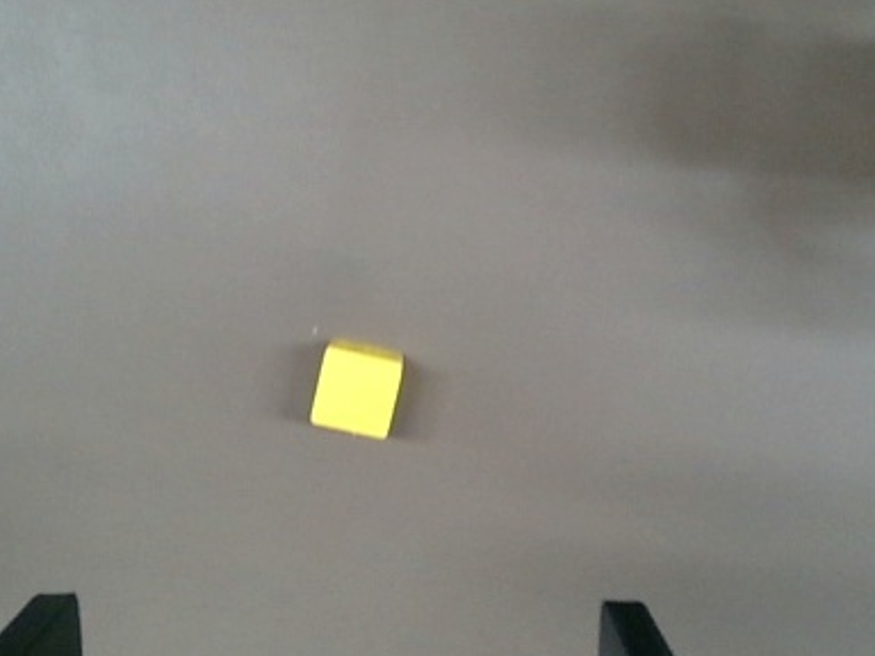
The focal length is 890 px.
gripper tip distance to the yellow block (centimeters):
38.2
